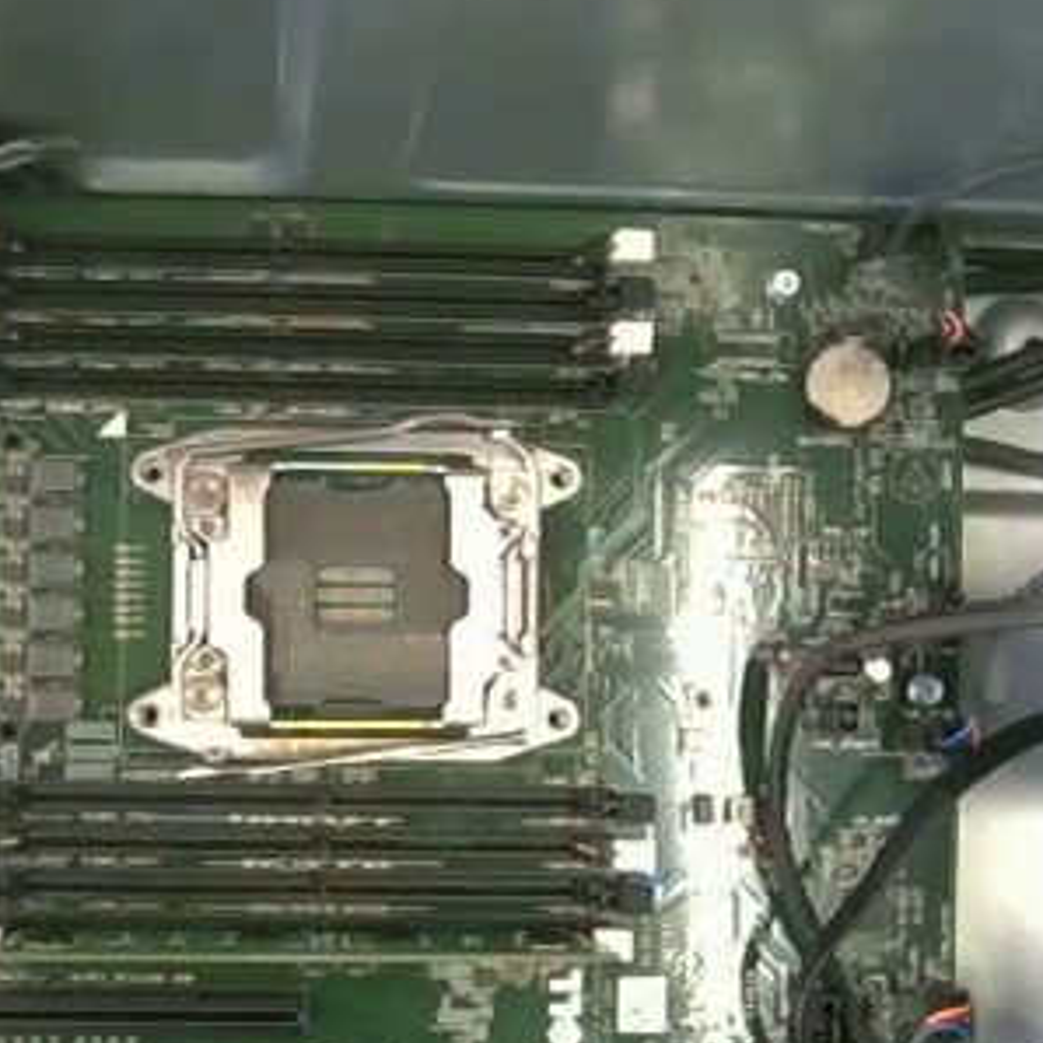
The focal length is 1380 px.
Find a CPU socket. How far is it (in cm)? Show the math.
Position in the image: (362, 565)
Opposite edges: (176, 593), (537, 593)
Size in pixels = 537 - 176 = 361 px
True size ≈ 8.3 cm
Depth = focal length × true size / size in pixels = 1380 × 8.3 / 361 = 31.7 cm
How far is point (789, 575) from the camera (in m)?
0.33
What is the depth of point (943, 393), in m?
0.33
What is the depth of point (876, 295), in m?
0.33
